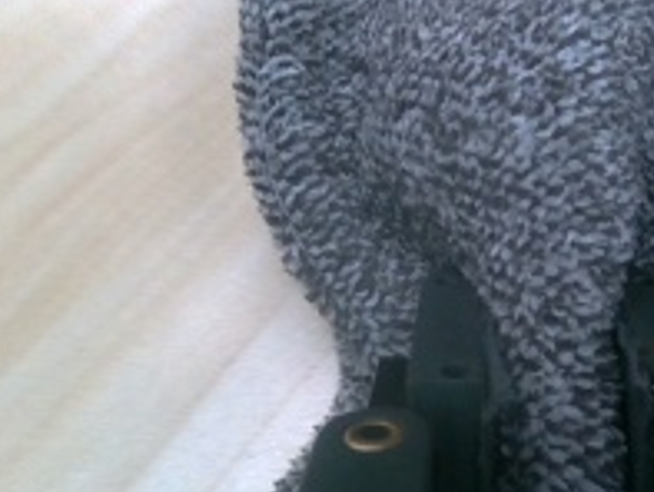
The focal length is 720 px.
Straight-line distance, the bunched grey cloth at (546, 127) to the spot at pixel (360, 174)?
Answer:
about 0.027 m
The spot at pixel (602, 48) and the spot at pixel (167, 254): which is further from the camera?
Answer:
the spot at pixel (167, 254)
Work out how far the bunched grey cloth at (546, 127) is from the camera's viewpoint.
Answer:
about 0.083 m
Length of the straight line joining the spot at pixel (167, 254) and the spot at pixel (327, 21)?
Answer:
about 0.057 m
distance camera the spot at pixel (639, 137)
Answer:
about 0.082 m
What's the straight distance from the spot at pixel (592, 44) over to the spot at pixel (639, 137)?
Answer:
about 0.013 m
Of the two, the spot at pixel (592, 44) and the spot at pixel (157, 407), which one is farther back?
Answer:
the spot at pixel (157, 407)
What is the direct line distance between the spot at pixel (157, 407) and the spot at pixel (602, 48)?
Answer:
about 0.093 m
